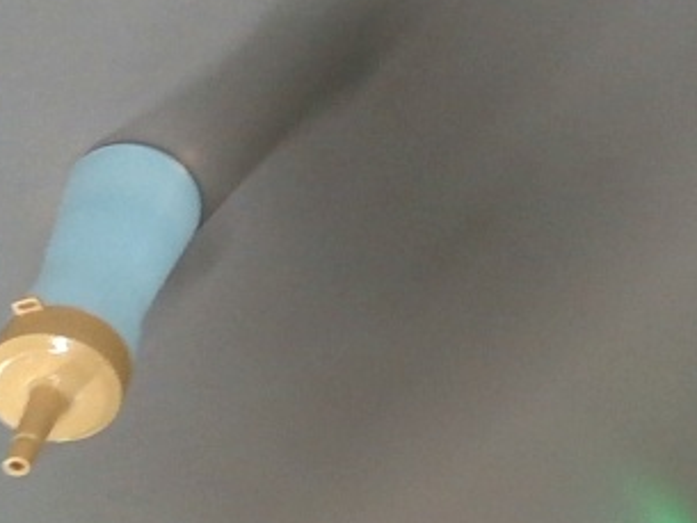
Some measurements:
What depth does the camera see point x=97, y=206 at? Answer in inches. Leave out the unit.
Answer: 17
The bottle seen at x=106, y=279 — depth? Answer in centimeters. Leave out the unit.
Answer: 38
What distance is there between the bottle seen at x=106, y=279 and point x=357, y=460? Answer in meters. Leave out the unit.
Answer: 0.26
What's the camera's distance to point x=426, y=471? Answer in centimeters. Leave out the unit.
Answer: 59
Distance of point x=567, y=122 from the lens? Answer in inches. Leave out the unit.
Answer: 18
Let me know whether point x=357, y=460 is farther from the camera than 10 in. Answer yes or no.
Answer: yes
